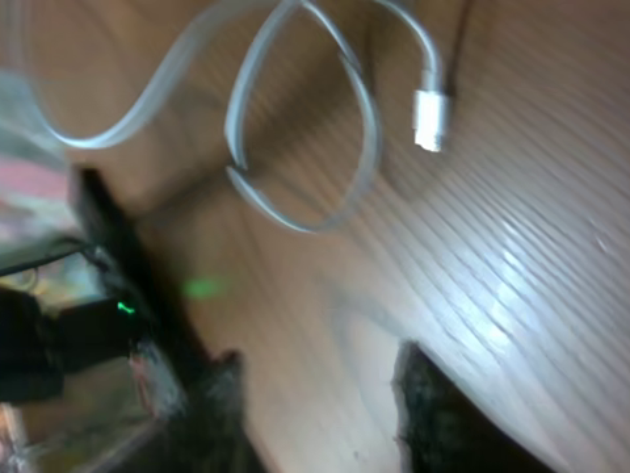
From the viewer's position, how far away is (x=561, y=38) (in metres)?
0.144

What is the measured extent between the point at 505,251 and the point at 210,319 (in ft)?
0.812

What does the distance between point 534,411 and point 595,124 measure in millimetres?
111

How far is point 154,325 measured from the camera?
37.5 centimetres

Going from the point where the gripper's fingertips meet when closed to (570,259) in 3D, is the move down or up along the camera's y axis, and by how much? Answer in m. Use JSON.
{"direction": "up", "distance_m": 0.026}

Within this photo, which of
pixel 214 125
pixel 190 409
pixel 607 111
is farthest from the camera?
pixel 214 125

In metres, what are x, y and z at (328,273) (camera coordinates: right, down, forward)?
(0.008, 0.021, 0.241)

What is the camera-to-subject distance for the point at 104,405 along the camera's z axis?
0.361 m

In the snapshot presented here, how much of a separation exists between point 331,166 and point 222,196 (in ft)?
0.360

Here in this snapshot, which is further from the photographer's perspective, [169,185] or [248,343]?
[169,185]

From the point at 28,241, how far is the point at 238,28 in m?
0.958

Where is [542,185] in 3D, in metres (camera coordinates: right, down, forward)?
(0.083, -0.018, 0.155)

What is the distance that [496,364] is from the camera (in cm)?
17.8

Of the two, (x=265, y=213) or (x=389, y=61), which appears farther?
(x=265, y=213)

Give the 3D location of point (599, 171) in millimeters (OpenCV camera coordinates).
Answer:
(95, -22, 142)

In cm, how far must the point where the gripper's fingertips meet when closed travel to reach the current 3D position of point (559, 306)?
11.1

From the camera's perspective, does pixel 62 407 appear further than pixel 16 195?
No

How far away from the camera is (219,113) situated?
29.4 cm

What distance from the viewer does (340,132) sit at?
8.63 inches

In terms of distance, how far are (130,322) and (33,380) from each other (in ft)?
0.280

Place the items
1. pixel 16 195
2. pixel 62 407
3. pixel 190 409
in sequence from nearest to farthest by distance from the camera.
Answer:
pixel 190 409
pixel 62 407
pixel 16 195

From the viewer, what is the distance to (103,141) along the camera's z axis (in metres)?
0.462

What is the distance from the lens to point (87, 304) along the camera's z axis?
0.378m

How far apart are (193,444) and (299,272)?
20.0cm

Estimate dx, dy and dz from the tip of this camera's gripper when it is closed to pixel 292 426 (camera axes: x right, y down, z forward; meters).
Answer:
(-0.015, 0.094, 0.193)

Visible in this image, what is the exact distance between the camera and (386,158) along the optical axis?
7.95 inches

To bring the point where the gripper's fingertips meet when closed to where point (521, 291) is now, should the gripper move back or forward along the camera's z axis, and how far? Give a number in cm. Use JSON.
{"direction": "forward", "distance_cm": 7.1}
